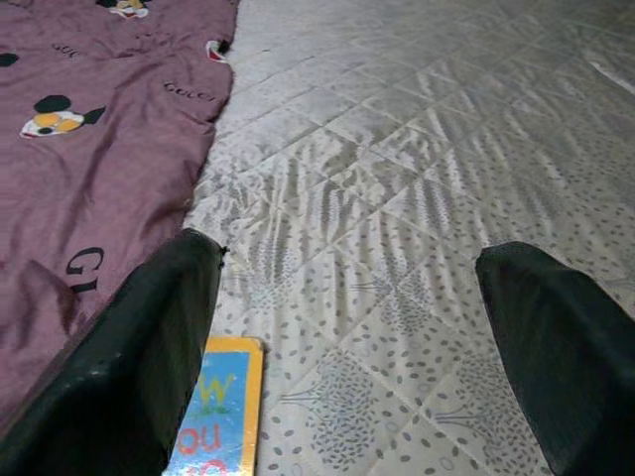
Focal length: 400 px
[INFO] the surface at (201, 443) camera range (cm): 35
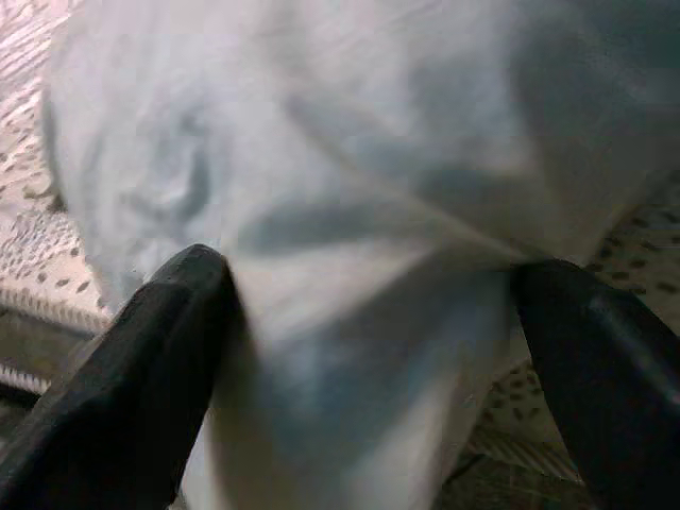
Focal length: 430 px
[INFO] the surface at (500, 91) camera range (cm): 7
